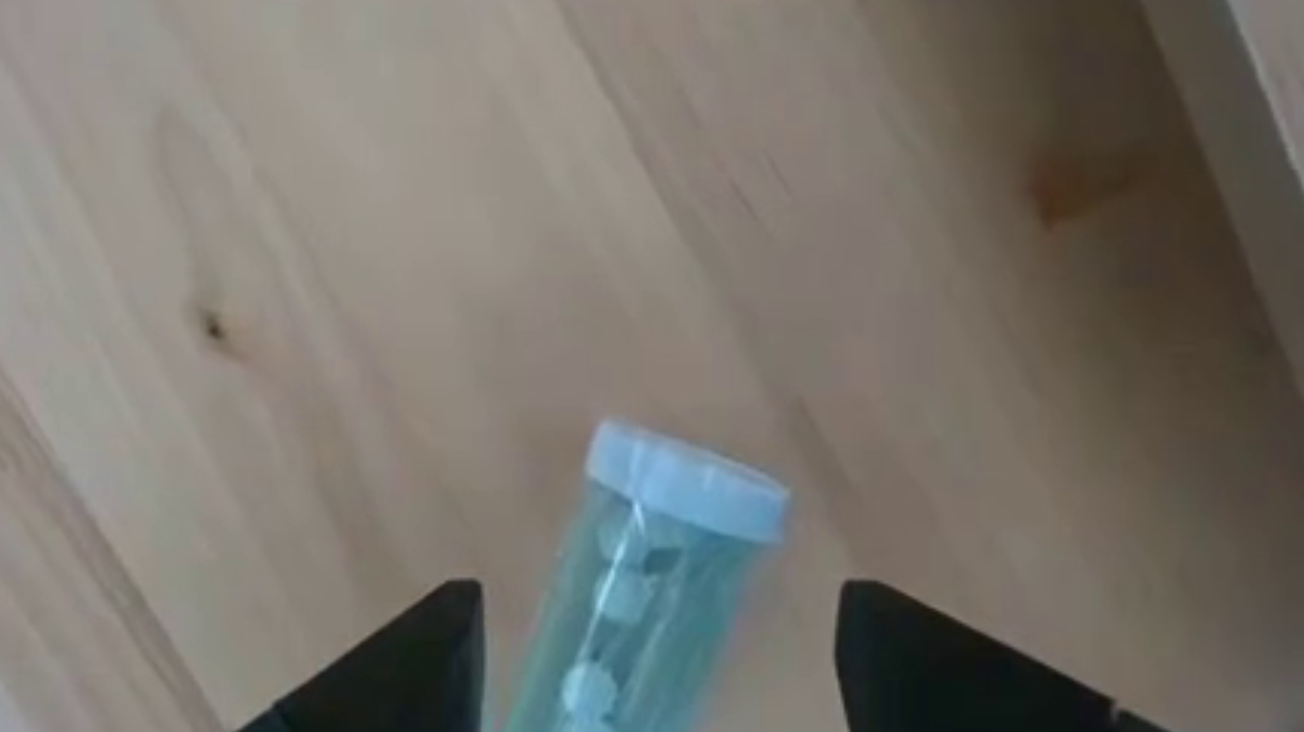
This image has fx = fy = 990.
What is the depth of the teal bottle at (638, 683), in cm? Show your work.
True size: about 2.5 cm
Edges: (533, 648), (699, 704)
Size in the image = sqrt((699 - 533)^2 + (704 - 648)^2) = 175 px
Depth = focal length * true size / size in the image = 990 * 2.5 / 175 = 14.1 cm
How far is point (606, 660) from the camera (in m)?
0.13
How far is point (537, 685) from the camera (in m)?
0.14
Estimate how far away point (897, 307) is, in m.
0.14
